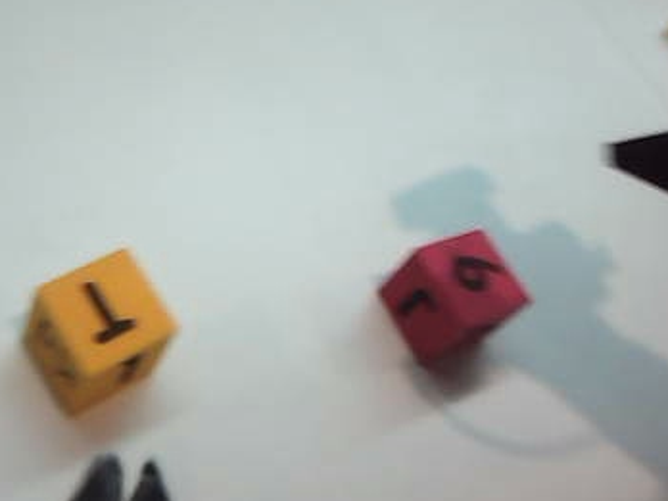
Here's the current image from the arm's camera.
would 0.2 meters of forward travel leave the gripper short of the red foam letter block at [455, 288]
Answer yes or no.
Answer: yes
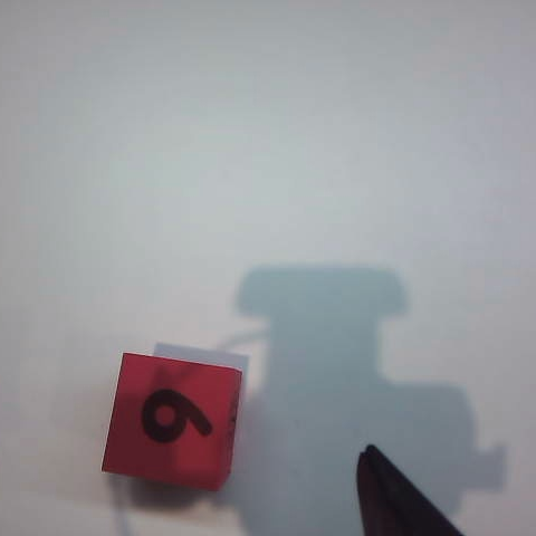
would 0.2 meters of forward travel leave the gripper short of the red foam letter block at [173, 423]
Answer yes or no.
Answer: no
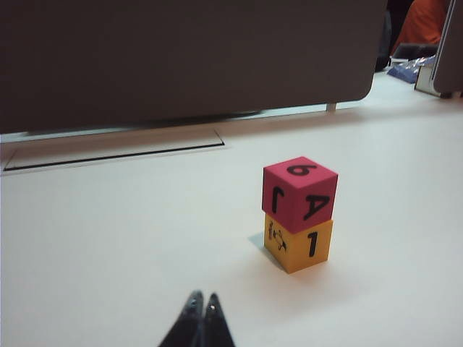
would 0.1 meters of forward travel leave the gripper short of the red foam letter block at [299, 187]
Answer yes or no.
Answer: yes
